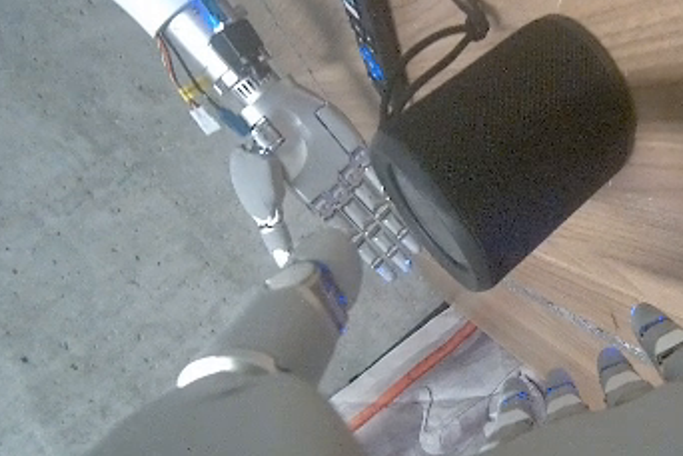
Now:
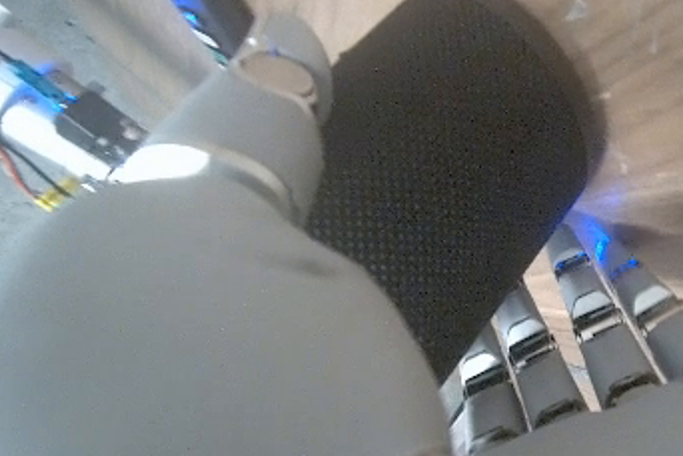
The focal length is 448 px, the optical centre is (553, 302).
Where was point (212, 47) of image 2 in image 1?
out of view
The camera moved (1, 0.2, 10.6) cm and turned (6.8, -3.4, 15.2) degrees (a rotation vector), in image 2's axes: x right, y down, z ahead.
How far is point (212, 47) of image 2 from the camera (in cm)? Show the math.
Match in image 1: out of view, so can't triangulate
Depth ~ 23.3 cm
